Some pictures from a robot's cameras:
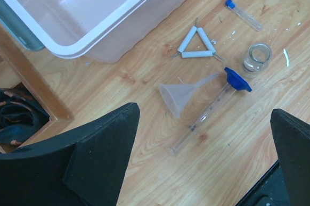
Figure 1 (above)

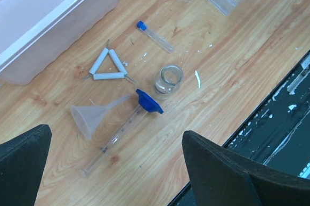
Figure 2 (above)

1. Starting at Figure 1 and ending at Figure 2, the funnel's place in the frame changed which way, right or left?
Left.
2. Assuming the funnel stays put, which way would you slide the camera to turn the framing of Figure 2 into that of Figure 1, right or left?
Left.
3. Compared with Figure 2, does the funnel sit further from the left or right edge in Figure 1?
Left.
